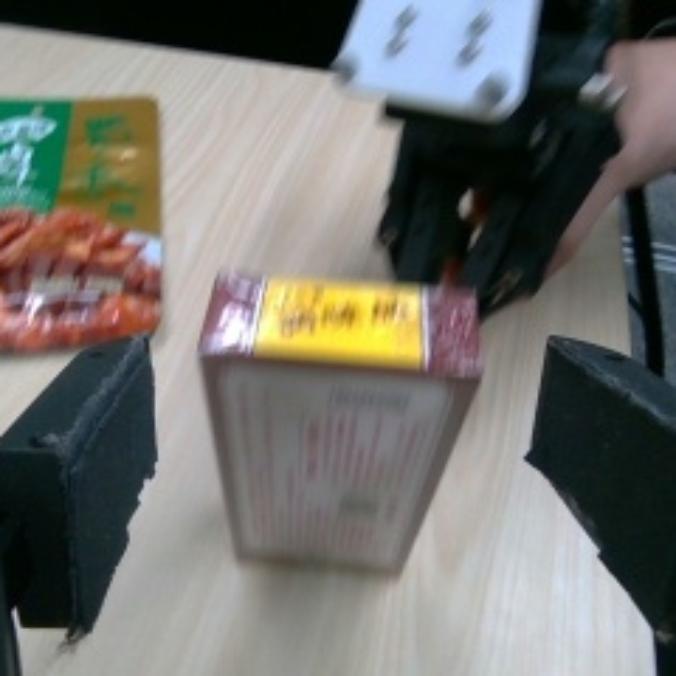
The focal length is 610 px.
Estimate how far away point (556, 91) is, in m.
0.177
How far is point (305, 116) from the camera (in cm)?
42.2
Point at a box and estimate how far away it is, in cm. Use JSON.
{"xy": [339, 359], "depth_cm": 14.4}
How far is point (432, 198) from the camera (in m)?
0.227
